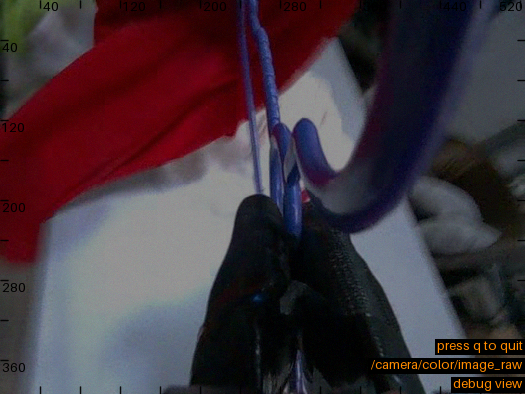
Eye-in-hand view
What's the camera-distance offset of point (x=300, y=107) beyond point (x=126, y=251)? about 21 centimeters
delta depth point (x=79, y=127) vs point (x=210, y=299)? about 20 centimeters
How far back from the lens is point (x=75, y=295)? about 25 centimeters
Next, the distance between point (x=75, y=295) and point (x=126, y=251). about 5 centimeters
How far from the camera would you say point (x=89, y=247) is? about 27 centimeters
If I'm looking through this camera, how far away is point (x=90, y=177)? about 28 centimeters
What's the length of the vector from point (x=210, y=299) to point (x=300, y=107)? about 46 centimeters
